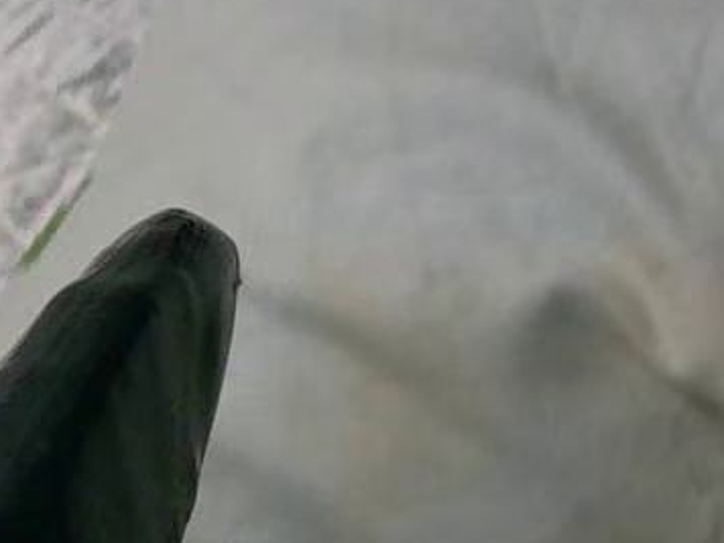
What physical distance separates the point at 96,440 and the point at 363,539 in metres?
0.085

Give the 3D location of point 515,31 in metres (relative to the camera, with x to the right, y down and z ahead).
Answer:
(0.034, -0.053, 0.179)

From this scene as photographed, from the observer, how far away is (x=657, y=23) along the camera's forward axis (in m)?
0.163

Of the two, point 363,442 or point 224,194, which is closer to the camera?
point 363,442

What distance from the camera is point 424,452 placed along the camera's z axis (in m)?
0.138

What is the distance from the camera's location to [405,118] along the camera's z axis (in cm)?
17.1

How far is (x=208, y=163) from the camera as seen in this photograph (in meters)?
0.197

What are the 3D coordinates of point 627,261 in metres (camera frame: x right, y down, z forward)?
(0.043, -0.001, 0.130)

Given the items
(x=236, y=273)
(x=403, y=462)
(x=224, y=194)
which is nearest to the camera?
(x=236, y=273)

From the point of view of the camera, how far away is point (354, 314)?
14.9cm

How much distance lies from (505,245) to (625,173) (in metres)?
0.024

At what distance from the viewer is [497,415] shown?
13.4cm

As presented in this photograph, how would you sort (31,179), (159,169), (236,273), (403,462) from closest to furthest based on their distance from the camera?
1. (236,273)
2. (403,462)
3. (159,169)
4. (31,179)

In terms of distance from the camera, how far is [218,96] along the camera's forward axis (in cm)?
22.0

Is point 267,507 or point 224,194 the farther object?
point 224,194

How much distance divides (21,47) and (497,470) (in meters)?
0.665

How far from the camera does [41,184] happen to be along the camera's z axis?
502 mm

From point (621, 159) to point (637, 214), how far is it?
0.043ft

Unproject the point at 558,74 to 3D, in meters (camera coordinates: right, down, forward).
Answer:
(0.040, -0.039, 0.163)

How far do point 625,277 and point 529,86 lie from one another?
0.052m

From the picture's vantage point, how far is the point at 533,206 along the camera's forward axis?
143 millimetres

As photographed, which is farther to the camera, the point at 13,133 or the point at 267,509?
the point at 13,133
